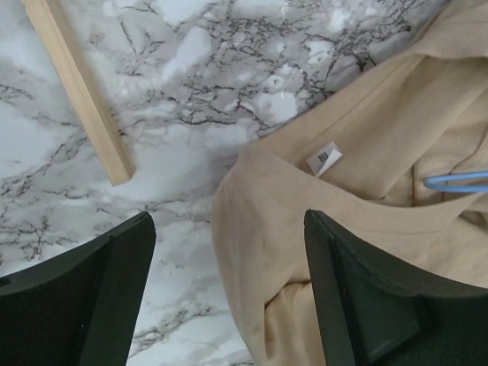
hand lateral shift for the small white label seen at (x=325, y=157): 6.4 cm to the right
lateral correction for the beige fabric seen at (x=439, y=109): right
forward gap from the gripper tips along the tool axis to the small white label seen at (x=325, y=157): 8.2 cm
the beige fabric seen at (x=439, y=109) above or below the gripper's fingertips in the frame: above
